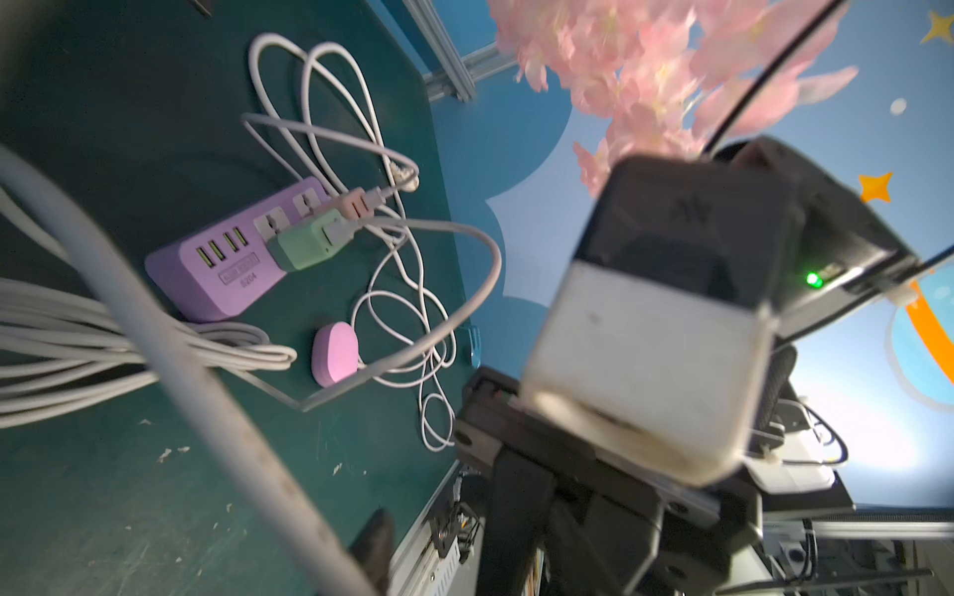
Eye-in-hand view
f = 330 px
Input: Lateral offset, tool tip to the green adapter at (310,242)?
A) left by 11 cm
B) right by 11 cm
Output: A) left by 11 cm
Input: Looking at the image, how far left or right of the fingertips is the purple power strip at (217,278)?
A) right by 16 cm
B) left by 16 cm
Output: B) left by 16 cm
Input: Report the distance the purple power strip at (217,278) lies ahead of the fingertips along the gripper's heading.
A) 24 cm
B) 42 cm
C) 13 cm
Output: C) 13 cm
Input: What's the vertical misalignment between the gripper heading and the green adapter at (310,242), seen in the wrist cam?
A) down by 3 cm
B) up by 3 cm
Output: B) up by 3 cm
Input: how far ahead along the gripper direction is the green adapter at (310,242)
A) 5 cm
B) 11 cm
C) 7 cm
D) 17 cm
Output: D) 17 cm
